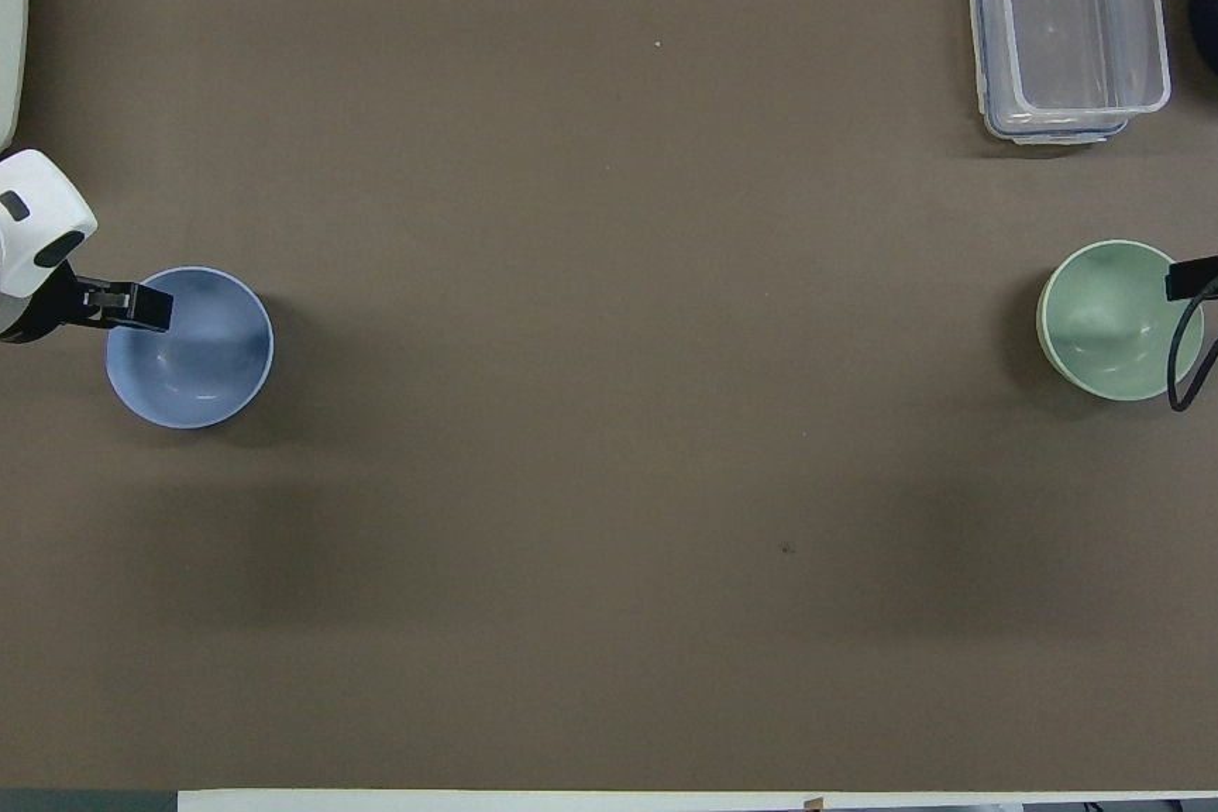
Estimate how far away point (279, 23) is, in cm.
88.7
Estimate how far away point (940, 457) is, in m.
0.84
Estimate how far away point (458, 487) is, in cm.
84.2
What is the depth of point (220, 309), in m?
0.85
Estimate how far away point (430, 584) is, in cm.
83.1
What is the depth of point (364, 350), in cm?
85.2
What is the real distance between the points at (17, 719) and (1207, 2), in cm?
120.7
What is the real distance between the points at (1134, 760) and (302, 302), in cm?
81.4
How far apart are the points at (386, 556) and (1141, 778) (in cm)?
66.5
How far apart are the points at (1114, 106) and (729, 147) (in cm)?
34.7
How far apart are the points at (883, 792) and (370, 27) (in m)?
0.81
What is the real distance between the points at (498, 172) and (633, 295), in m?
0.17
